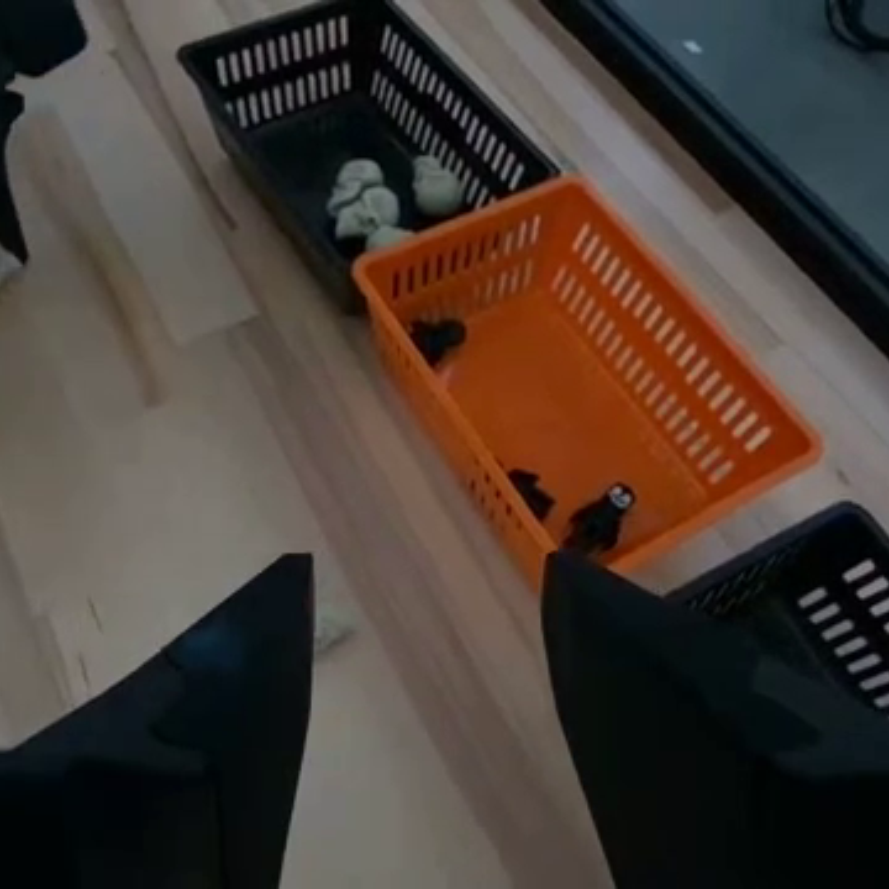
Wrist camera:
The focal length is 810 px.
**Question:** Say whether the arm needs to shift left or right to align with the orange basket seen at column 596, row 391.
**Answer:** Right, I think.

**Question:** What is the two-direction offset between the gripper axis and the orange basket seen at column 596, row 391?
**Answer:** Go 10.0 cm to the right and 4.5 cm down.

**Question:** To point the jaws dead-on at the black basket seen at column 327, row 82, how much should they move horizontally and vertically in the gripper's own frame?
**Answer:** Aligning the claw with the black basket seen at column 327, row 82 in the gripper's frame takes 2.2 cm to the left and 8.9 cm up.

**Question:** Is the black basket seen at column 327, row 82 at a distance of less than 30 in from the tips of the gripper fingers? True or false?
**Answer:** true

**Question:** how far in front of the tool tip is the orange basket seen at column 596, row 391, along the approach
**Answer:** 24.8 cm.

